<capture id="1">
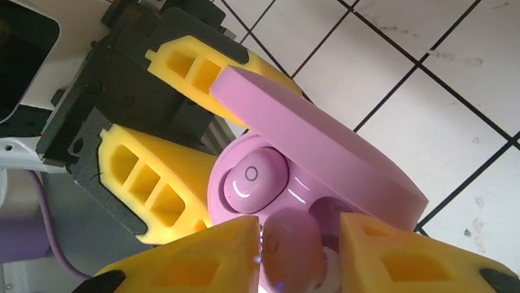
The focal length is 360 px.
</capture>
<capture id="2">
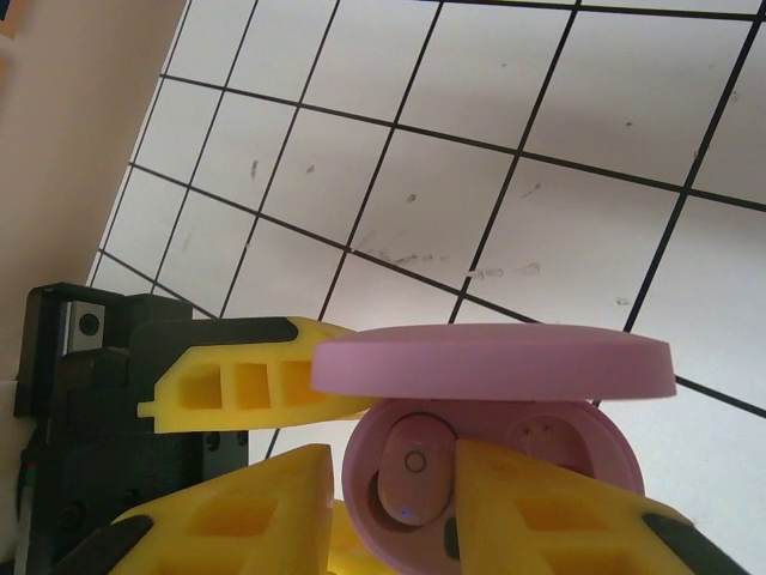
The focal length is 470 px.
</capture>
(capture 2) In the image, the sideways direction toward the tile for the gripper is right.
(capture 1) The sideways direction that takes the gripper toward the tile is right.
